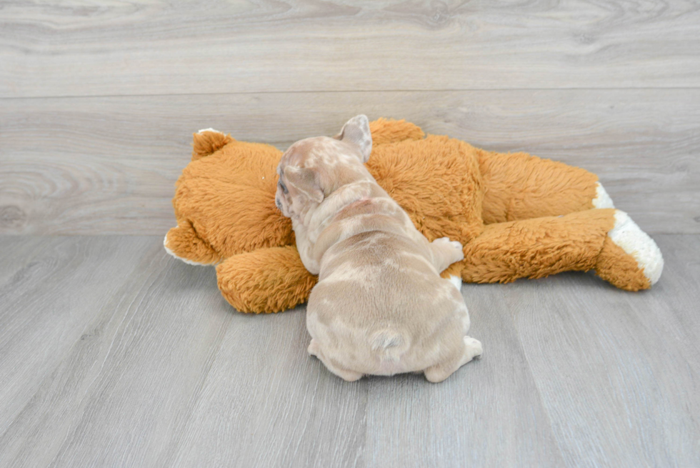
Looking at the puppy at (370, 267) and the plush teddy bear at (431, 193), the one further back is the plush teddy bear.
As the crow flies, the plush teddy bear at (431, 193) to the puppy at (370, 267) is 6.2 in.
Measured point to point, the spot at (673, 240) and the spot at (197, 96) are 22.4 in apart.
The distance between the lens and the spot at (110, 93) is 31.4 in.
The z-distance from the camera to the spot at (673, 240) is 31.9 in.
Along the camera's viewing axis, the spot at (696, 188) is 31.2 in out.
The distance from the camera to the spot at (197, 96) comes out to 30.9 in.
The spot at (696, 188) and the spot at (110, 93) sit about 26.5 in from each other.
